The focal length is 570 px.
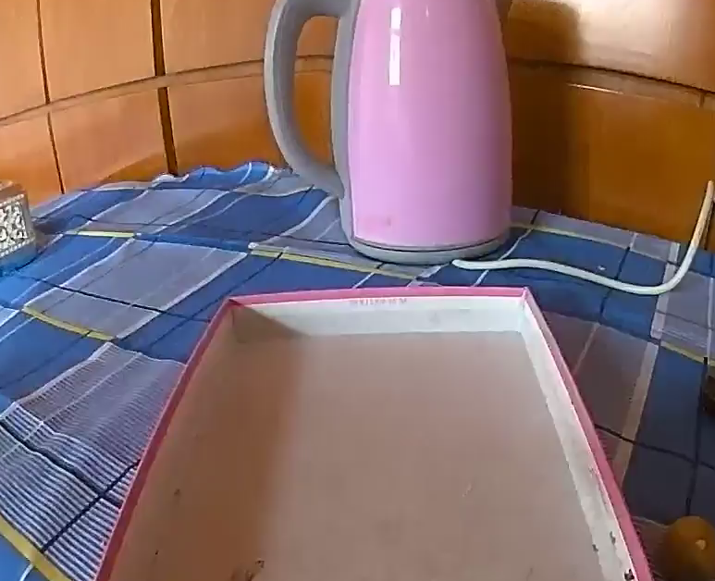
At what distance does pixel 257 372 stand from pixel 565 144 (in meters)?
0.405

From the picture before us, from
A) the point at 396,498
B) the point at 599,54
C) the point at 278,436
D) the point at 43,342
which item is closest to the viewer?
the point at 396,498

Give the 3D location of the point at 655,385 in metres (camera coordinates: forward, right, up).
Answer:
(0.298, 0.174, -0.049)

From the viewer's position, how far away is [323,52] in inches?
26.17

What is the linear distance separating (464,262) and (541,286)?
0.217ft

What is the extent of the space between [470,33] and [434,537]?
1.167 ft

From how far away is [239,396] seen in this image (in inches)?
12.16

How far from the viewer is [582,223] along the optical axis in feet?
1.740

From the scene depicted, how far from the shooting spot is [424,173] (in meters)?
0.432

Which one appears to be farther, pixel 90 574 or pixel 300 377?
pixel 300 377

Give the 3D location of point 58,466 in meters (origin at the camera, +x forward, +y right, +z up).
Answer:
(0.270, -0.166, -0.084)

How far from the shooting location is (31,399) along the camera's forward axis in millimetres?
339

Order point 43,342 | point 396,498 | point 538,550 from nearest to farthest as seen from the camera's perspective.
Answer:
point 538,550
point 396,498
point 43,342

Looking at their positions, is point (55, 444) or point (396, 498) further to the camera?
point (55, 444)

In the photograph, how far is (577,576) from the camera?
0.183 metres

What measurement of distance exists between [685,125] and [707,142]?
0.026 m

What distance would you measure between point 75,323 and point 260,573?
12.88 inches

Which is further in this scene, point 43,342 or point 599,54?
point 599,54

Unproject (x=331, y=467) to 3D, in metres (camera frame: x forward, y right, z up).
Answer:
(0.252, -0.013, -0.080)

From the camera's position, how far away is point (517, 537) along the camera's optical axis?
0.670ft

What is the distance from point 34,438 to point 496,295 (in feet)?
0.968

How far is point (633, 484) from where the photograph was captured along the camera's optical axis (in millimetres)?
229

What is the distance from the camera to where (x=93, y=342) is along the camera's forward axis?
1.324 ft
